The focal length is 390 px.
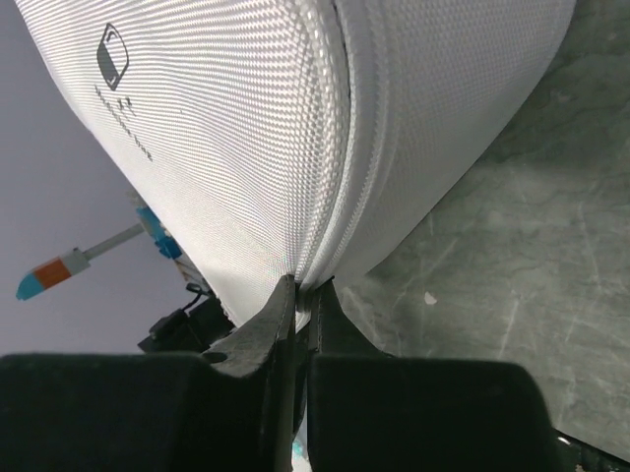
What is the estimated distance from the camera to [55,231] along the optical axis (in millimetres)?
713

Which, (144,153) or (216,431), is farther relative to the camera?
(144,153)

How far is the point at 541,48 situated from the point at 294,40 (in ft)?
0.251

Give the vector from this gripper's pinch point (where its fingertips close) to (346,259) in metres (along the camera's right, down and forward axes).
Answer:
(0.013, -0.010, -0.021)

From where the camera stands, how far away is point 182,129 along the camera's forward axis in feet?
0.464

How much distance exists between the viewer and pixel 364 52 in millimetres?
80

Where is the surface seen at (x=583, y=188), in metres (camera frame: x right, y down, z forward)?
(0.091, -0.016, 0.134)

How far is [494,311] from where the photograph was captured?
0.647ft

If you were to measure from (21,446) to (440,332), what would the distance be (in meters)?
0.239

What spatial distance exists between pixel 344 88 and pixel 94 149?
0.801 metres

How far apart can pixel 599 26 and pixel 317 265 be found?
0.346 ft

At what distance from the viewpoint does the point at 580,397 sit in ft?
0.602

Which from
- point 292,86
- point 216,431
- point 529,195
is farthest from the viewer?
point 529,195

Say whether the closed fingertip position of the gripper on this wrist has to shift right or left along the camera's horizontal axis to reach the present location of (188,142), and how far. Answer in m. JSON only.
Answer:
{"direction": "left", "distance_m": 0.045}

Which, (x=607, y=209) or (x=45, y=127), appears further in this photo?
(x=45, y=127)

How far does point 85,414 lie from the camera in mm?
30

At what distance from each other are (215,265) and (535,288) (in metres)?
0.162

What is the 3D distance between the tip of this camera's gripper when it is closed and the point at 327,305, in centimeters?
4.2

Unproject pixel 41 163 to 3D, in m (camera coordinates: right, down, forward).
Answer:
(-0.509, -0.127, 0.693)

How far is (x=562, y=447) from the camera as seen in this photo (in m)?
0.209

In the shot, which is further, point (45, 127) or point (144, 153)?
point (45, 127)

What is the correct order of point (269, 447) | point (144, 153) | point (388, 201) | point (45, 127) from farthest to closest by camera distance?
point (45, 127), point (144, 153), point (388, 201), point (269, 447)

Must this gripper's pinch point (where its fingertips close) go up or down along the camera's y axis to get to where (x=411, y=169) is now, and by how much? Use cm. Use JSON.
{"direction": "up", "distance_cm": 3.7}

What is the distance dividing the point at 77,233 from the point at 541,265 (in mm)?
801

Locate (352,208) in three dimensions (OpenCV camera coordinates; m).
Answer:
(0.008, -0.007, 0.104)

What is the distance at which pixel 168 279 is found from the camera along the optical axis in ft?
2.763

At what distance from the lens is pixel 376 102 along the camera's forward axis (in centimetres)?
8.7
